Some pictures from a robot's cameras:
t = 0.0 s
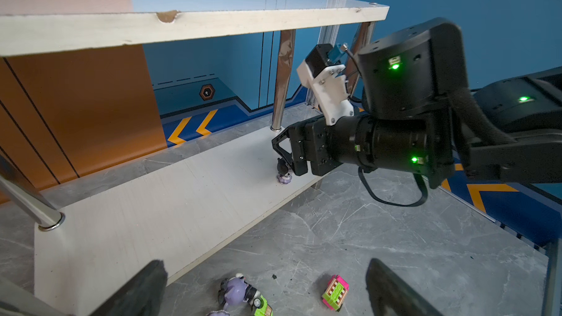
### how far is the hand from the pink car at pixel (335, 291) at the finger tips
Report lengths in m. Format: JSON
{"estimate_m": 0.28}

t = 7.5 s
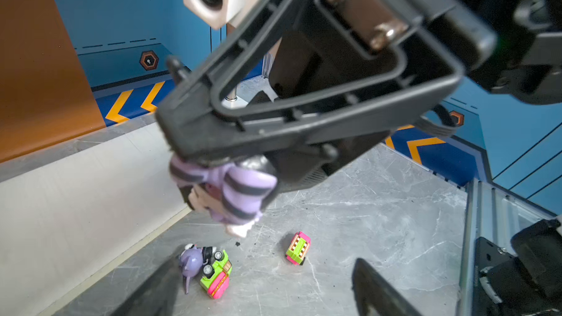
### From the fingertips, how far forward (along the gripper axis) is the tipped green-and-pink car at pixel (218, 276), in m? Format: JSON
{"estimate_m": 0.12}

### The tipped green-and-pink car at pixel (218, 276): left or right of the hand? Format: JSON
{"estimate": "left"}

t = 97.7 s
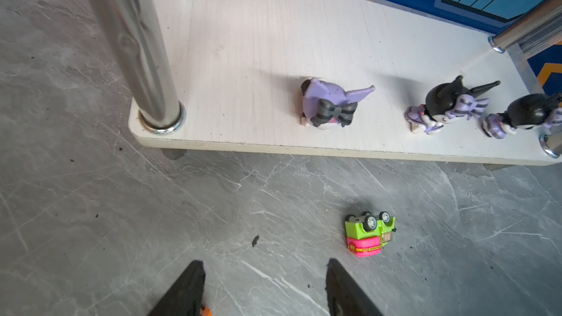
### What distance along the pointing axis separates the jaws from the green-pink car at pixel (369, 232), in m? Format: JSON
{"estimate_m": 0.09}

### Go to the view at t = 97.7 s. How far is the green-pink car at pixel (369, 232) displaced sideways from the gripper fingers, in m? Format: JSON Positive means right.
{"right_m": 0.11}

